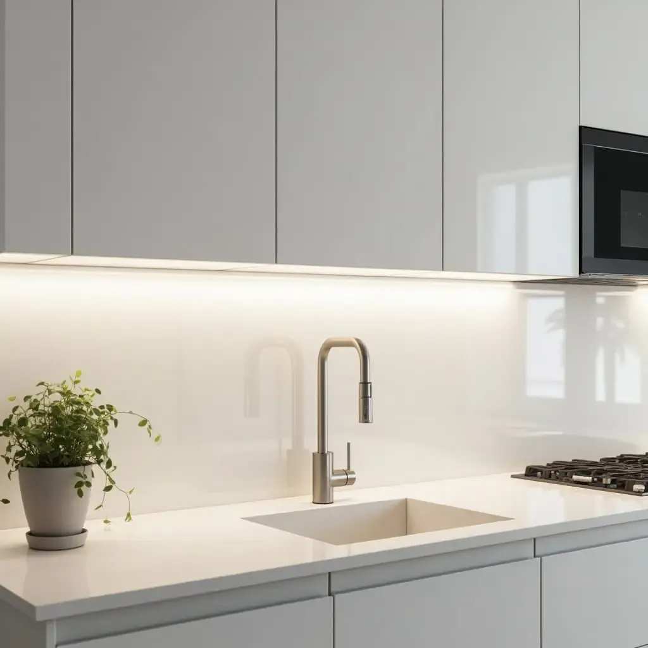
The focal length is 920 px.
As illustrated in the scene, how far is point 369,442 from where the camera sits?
258cm

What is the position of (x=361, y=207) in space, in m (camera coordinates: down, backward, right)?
(-0.27, -2.14, 0.09)

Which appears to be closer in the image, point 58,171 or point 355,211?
point 58,171

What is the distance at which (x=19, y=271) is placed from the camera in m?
2.03

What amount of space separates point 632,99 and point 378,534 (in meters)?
1.47

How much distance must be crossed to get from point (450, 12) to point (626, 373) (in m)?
1.48

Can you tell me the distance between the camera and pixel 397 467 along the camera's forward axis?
2623mm

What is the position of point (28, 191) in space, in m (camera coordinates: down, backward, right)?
(-0.25, -1.72, -0.55)

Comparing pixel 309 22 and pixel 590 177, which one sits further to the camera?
pixel 590 177

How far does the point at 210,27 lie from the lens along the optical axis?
6.33ft

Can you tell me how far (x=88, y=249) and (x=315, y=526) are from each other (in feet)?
3.04

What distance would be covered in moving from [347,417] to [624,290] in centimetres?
124

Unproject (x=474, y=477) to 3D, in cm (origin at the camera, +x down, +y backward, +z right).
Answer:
(46, -277, 45)

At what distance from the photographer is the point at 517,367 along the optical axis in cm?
289

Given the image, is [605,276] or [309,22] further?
[605,276]

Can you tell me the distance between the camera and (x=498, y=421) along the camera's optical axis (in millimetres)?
2846

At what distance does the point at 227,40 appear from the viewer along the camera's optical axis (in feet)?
6.40

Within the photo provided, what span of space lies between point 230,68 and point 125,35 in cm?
24

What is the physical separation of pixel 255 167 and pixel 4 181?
53cm

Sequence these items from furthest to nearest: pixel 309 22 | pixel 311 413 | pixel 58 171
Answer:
1. pixel 311 413
2. pixel 309 22
3. pixel 58 171

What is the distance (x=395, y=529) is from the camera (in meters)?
2.41

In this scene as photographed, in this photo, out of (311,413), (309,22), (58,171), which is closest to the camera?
(58,171)

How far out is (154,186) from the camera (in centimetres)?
186
